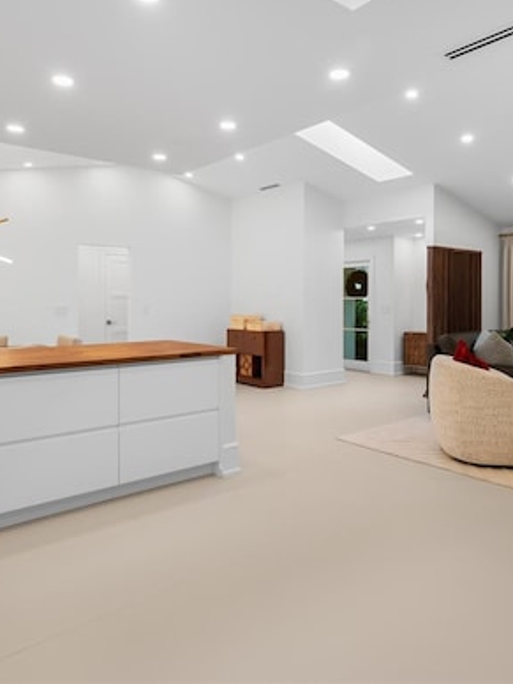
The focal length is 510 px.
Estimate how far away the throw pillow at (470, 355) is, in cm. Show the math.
Endpoints: (458, 340), (486, 369)
Actual size: about 34.4 cm
Size in the image = sqrt((486 - 458)^2 + (369 - 340)^2) = 40 px
Depth = focal length * actual size / size in the image = 510 * 34.4 / 40 = 438.6 cm
